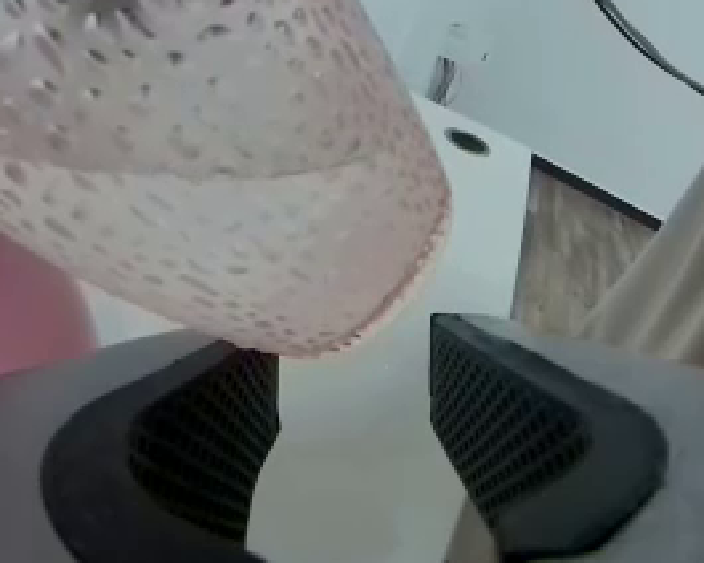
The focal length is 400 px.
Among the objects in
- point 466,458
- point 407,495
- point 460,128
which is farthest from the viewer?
point 460,128

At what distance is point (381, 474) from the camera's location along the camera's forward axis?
204 millimetres

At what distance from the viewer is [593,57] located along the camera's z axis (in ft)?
5.786

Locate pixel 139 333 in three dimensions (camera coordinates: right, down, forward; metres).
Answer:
(-0.113, 0.033, 0.213)

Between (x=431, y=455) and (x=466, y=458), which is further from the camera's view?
(x=431, y=455)

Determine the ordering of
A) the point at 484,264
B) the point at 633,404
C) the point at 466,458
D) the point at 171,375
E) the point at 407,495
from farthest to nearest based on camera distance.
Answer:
1. the point at 484,264
2. the point at 407,495
3. the point at 466,458
4. the point at 171,375
5. the point at 633,404

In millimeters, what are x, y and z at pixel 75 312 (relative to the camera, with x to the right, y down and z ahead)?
(-103, 18, 142)

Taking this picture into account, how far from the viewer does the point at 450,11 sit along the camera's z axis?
1.830 meters

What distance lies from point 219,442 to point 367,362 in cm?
15.3

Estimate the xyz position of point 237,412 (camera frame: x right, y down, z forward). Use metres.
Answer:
(-0.030, 0.037, 0.112)

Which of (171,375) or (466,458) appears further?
(466,458)

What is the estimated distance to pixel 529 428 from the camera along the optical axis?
0.281 feet

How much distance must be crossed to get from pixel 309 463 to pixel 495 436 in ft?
0.402

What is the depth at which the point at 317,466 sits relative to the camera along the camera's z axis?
0.199 metres

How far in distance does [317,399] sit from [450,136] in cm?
41.3

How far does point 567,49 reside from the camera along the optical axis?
179.5 centimetres

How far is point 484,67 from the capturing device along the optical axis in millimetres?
2036

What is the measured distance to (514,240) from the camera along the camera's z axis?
0.381 m

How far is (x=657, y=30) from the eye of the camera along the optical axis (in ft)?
5.074

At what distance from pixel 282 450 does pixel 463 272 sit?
0.198 m

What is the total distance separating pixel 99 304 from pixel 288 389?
0.369 feet

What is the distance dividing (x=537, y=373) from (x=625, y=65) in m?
2.472

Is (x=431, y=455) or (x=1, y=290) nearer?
(x=1, y=290)
